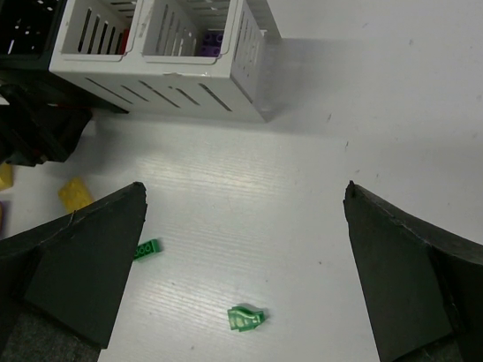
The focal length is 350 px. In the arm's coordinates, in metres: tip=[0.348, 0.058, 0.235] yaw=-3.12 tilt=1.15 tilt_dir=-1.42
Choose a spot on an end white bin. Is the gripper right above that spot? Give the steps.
End white bin: pixel (198, 18)
Spot straight below the gripper: (312, 220)
Error right in the image ≈ -0.102 m
Error up in the image ≈ 0.207 m
Image right, in the arm's axes = (cos(yaw), sin(yaw)) = (cos(-3.12), sin(-3.12)) = (-1.000, -0.022)
Image up, in the arm's axes = (-sin(yaw), cos(yaw)) = (0.022, -1.000)
Move = error right × image right + error up × image up = -0.102 × (-1.000, -0.022) + 0.207 × (0.022, -1.000) = (0.107, -0.205) m
Target = tip + move = (0.348, 0.058) + (0.107, -0.205) = (0.455, -0.147) m
Distance to move = √(0.107² + (-0.205)²) = 0.231 m
Lined up (within 0.02 m)? 0.231 ≥ 0.02, so no
